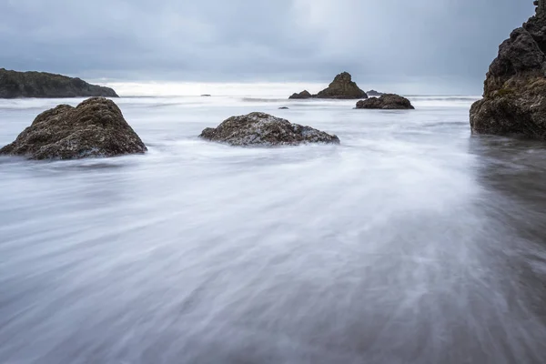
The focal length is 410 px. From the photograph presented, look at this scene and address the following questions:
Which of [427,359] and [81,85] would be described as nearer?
[427,359]

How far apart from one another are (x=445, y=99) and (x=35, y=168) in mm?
58810

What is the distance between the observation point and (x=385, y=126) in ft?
45.7

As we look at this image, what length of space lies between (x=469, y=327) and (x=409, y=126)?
13.0 m

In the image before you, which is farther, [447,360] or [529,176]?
[529,176]

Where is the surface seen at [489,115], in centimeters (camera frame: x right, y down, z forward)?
(493, -153, 927)

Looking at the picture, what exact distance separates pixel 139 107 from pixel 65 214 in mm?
30334

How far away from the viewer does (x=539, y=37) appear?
36.3 feet

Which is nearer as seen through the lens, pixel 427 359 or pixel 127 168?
pixel 427 359

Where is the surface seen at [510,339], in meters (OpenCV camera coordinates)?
(0.91, 0.61, 1.57)

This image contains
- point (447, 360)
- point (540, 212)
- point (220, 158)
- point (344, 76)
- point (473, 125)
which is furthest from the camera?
point (344, 76)

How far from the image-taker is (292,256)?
8.05 feet

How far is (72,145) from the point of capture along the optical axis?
19.6 ft

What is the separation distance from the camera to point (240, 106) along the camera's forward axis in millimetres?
37719

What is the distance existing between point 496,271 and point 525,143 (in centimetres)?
660

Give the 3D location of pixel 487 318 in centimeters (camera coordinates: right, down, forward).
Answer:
(90, 57, 170)

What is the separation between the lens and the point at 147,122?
1608cm

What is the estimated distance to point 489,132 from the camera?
9445 millimetres

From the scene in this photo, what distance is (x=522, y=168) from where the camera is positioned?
5383mm

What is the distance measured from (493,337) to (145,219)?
249 centimetres

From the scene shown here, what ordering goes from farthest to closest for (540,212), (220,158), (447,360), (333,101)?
(333,101) → (220,158) → (540,212) → (447,360)

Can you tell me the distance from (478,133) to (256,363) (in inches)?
389

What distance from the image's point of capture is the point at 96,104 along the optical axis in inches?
259
